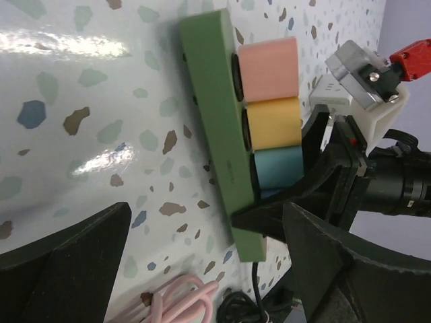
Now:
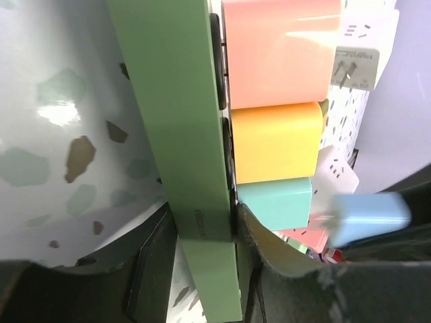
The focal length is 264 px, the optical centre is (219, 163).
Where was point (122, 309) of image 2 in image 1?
on the gripper
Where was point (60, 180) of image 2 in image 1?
[160, 151]
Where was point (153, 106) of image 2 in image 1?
[212, 113]
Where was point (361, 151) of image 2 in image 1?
hidden
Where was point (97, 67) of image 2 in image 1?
[183, 97]
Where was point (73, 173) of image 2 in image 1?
[166, 149]
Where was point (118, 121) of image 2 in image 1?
[188, 126]
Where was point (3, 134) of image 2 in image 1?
[145, 122]
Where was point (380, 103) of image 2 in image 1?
hidden
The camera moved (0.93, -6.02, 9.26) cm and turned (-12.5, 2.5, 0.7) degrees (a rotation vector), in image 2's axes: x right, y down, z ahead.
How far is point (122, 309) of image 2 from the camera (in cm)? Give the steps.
Same point in image 1: it moves with the camera, so can't triangulate
Depth by eye ≈ 6.0 cm
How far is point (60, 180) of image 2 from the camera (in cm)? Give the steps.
Same point in image 1: (160, 151)
Lens distortion: small
With the camera's turn undone = (160, 151) rotated by (12.5, -2.5, -0.7) degrees = (145, 92)
Shift in y = 92 - 180 = -88 px
Pixels from centre = 92 - 163 = -71 px
Depth = (focal length · move down - pixels from centre · move ahead) / shift = (264 · (-6.02) - (-71) · 9.26) / (-88) = (-1589.28 - (-657.46)) / (-88) = -931.82 / (-88) = 10.6 cm
